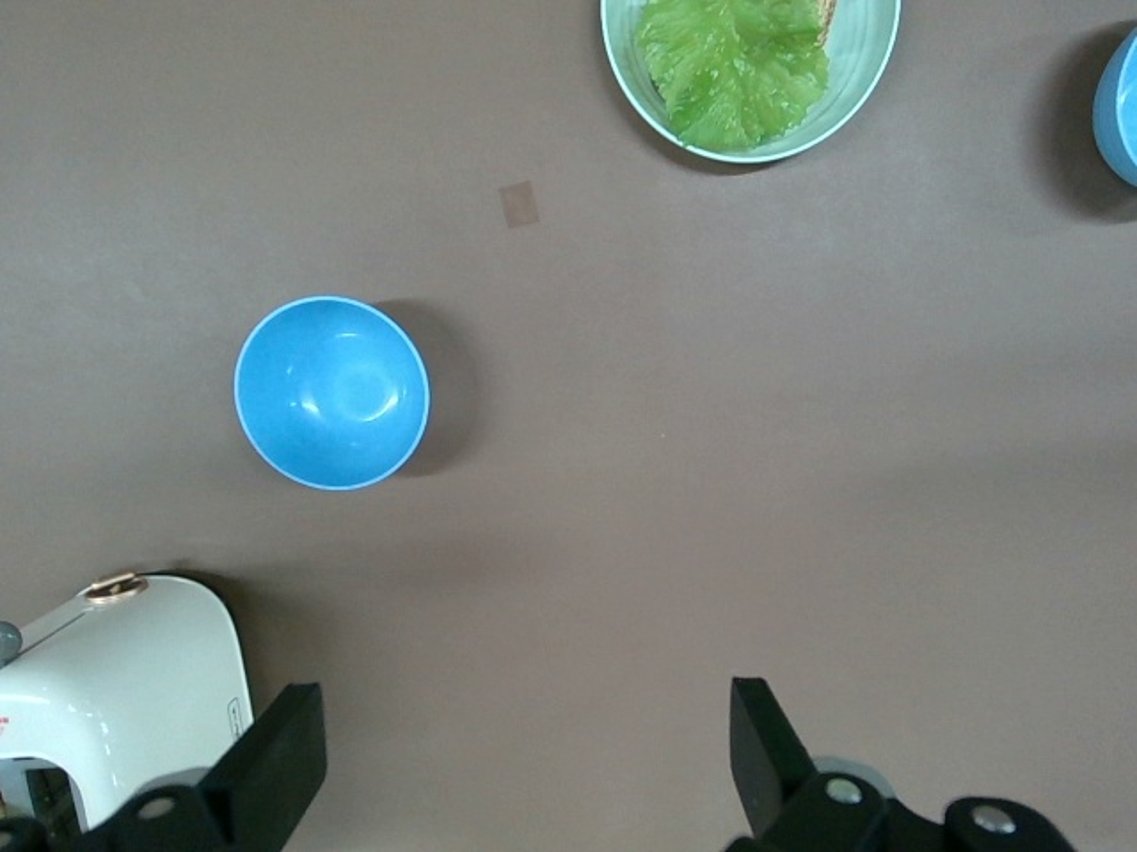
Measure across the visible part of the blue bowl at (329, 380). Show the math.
Real span ≈ 13.3 cm
Edges: (332, 297), (332, 489)
Apparent span = 489 - 297 = 192 px
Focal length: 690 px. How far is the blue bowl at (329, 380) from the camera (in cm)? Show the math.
Depth = focal length * real span / apparent span = 690 * 13.3 / 192 = 47.8 cm
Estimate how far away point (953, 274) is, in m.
0.51
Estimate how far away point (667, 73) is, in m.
0.45
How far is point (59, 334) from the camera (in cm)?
51.9
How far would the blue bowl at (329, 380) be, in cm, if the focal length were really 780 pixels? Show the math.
Depth = focal length * real span / apparent span = 780 * 13.3 / 192 = 54.0 cm
